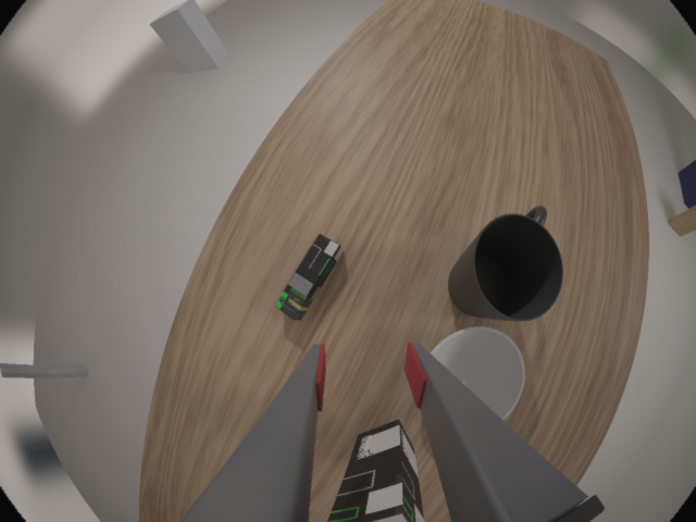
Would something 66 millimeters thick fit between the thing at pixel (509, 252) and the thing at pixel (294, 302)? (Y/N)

Y

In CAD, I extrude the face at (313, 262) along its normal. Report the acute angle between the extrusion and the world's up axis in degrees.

0

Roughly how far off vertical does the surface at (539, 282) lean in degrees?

2

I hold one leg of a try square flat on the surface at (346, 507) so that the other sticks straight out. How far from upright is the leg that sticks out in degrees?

90

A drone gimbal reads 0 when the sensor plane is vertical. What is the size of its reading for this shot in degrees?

74

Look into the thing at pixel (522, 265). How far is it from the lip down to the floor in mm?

95

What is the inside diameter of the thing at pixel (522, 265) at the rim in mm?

70

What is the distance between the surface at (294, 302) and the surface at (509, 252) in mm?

207

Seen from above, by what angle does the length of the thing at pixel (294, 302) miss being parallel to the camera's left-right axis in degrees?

58

